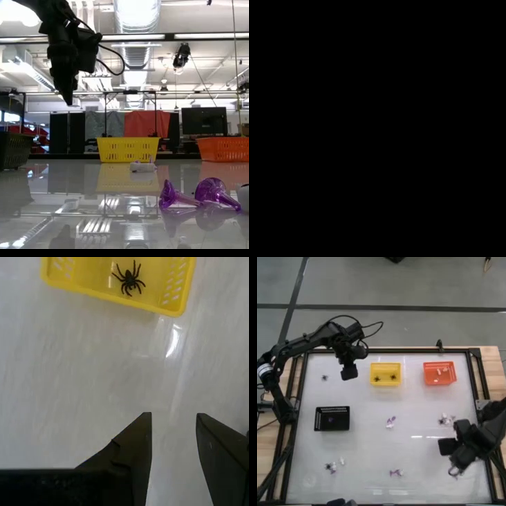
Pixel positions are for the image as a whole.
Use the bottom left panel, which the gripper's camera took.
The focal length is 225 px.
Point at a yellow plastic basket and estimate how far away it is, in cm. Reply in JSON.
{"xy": [166, 300], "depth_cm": 21.7}
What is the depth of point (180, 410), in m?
0.26
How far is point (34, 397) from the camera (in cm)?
22.8
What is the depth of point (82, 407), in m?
0.24
